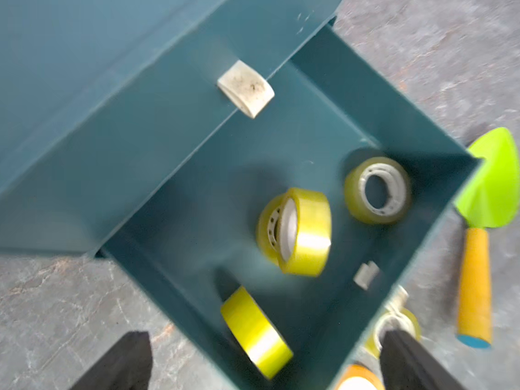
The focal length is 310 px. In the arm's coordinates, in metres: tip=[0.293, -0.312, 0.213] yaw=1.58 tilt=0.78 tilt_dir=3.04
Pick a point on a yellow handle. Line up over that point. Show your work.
Yellow handle: pixel (474, 292)
Where the gripper would land: (246, 318)
Offset right in the picture: about 0.206 m
Offset up in the picture: about 0.007 m
Picture right, in the arm's axes = (cos(yaw), sin(yaw)) = (cos(1.58), sin(1.58)) = (-0.009, 1.000)
Picture up, in the arm's axes = (-sin(yaw), cos(yaw)) = (-1.000, -0.009)
Move = offset right * picture right + offset up * picture up = 0.206 * (-0.009, 1.000) + 0.007 * (-1.000, -0.009) = (-0.009, 0.206) m
New position = tip + move = (0.293, -0.312) + (-0.009, 0.206) = (0.284, -0.106) m
Length of the move = sqrt((-0.009)^2 + 0.206^2) = 0.206 m
Already lined up (within 0.02 m)? 0.206 >= 0.02, so no
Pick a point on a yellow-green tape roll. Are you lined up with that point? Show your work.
Yellow-green tape roll: pixel (252, 328)
Where the gripper would land: (246, 318)
Offset right in the picture: about 0.003 m
Offset up in the picture: about -0.004 m
Picture right, in the arm's axes = (cos(yaw), sin(yaw)) = (cos(1.58), sin(1.58)) = (-0.009, 1.000)
Picture up, in the arm's axes = (-sin(yaw), cos(yaw)) = (-1.000, -0.009)
Move = offset right * picture right + offset up * picture up = 0.003 * (-0.009, 1.000) + (-0.004) * (-1.000, -0.009) = (0.004, 0.003) m
New position = tip + move = (0.293, -0.312) + (0.004, 0.003) = (0.297, -0.309) m
Length of the move = sqrt(0.004^2 + 0.003^2) = 0.005 m
Lined up (within 0.02 m)? 0.005 < 0.02, so yes
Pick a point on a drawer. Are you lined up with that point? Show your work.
Drawer: pixel (337, 116)
Where the gripper would land: (246, 318)
Offset right in the picture: about 0.074 m
Offset up in the picture: about 0.134 m
Picture right, in the arm's axes = (cos(yaw), sin(yaw)) = (cos(1.58), sin(1.58)) = (-0.009, 1.000)
Picture up, in the arm's axes = (-sin(yaw), cos(yaw)) = (-1.000, -0.009)
Move = offset right * picture right + offset up * picture up = 0.074 * (-0.009, 1.000) + 0.134 * (-1.000, -0.009) = (-0.135, 0.073) m
New position = tip + move = (0.293, -0.312) + (-0.135, 0.073) = (0.158, -0.239) m
Length of the move = sqrt((-0.135)^2 + 0.073^2) = 0.153 m
Lined up (within 0.02 m)? 0.153 >= 0.02, so no
